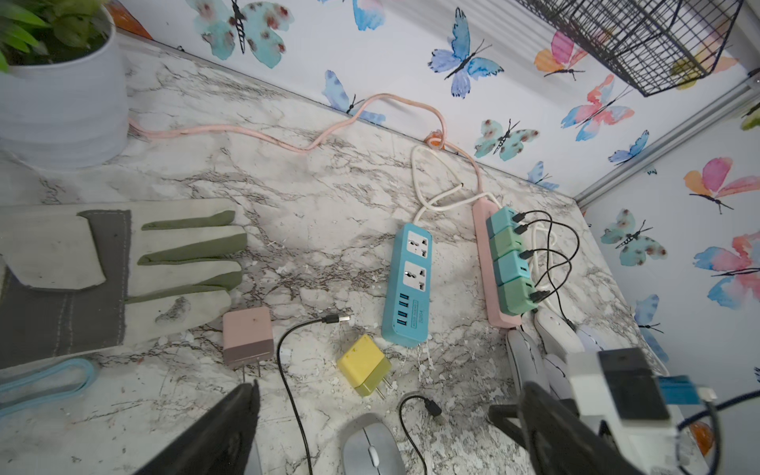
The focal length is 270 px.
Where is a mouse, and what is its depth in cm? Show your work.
Location: (370, 449)
Edge pixels: (342, 448), (398, 448)
Apparent size = 398 - 342 = 56 px
Actual size ≈ 5.6 cm
Depth = focal length * actual size / apparent size = 270 * 5.6 / 56 = 27.0 cm
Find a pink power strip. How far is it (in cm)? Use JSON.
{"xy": [484, 208], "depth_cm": 50.2}
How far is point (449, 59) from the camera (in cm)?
47.3
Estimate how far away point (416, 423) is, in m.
0.301
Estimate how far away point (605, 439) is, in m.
0.163
